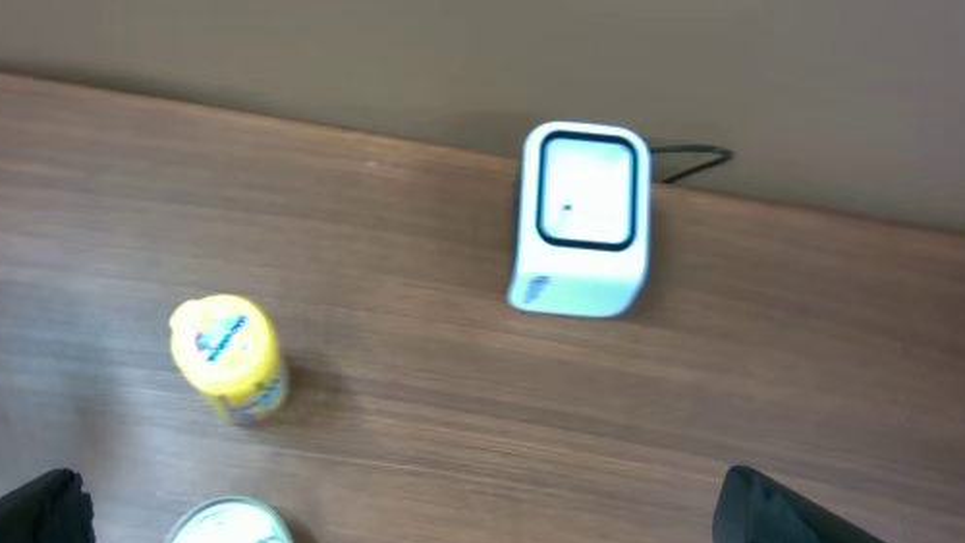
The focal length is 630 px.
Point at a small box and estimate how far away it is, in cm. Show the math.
Pixel: (585, 176)
Opposite edges: (574, 314), (594, 123)
Size in the image = sqrt((594 - 574)^2 + (314 - 123)^2) = 192 px
Physical size: about 13.8 cm
Distance from the camera = focal length * physical size / size in the image = 630 * 13.8 / 192 = 45.3 cm
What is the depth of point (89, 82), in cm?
57.9
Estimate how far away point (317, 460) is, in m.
0.421
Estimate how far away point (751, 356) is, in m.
0.470
